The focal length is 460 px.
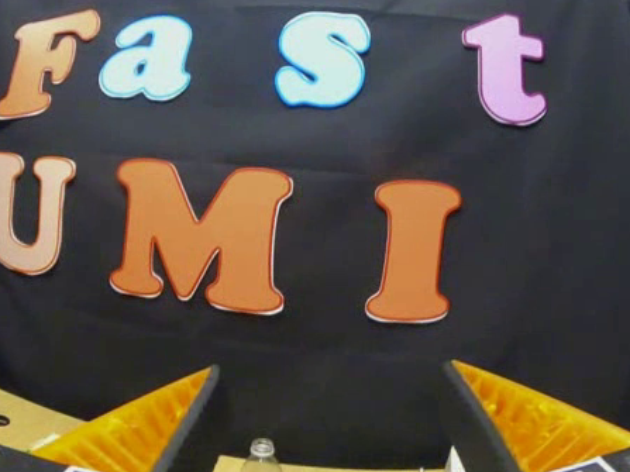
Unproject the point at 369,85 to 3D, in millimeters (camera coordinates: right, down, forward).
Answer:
(100, -308, 793)

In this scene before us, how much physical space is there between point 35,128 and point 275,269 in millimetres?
601

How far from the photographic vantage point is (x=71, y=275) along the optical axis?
0.811m

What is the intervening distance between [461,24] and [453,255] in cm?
50.1

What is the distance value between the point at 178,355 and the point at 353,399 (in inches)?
13.22

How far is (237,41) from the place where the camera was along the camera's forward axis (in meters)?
0.806

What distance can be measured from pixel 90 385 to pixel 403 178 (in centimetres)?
76.2

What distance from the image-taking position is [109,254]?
814 millimetres

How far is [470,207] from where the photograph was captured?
30.89 inches

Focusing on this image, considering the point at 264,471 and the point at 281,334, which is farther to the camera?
the point at 281,334

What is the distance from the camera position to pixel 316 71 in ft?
2.615

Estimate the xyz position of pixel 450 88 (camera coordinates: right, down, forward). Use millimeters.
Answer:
(246, -302, 778)

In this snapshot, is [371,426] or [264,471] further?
[371,426]

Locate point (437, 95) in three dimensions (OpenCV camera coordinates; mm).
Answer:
(221, -285, 777)

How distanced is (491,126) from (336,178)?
11.99 inches

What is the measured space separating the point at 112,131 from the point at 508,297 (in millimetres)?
817

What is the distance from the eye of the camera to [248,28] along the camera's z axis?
804mm

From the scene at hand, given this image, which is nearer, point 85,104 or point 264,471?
point 264,471

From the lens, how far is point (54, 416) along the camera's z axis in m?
0.779

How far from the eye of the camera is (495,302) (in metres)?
0.782

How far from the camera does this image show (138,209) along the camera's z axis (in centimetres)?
81.0
